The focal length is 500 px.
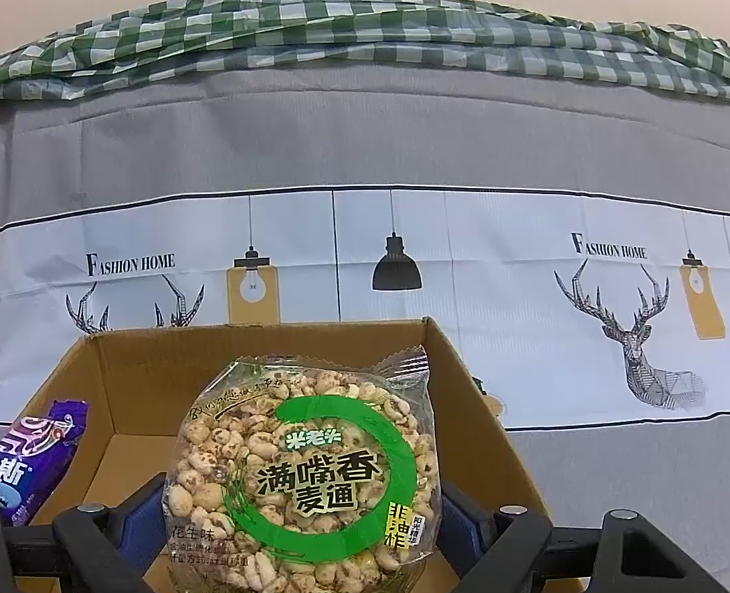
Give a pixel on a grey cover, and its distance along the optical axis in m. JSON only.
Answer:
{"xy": [676, 520], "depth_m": 0.343}

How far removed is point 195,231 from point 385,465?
0.512 meters

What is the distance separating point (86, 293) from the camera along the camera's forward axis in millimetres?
565

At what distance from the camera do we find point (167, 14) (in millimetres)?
654

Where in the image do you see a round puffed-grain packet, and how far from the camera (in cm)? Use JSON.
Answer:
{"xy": [308, 480], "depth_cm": 11.2}

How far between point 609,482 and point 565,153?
432 millimetres

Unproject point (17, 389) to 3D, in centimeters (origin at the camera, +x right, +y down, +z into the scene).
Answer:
(-42.6, 10.3, 49.9)

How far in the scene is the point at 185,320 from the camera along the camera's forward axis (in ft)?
1.847

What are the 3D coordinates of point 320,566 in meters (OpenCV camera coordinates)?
(-0.009, 0.060, 0.100)

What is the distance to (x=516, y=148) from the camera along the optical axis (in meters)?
0.620

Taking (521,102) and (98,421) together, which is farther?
(521,102)

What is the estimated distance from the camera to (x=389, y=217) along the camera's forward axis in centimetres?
59.7

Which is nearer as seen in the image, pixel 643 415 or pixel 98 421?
pixel 98 421

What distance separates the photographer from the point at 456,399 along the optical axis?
32.2 cm

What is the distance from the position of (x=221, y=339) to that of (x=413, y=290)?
27.9 centimetres

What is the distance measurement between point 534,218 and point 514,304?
0.118 m

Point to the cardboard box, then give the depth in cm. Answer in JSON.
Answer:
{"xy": [474, 426], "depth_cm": 28.7}

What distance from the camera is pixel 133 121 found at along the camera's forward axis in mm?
556

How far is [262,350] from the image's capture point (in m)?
0.377

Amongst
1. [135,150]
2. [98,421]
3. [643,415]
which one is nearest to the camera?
[98,421]
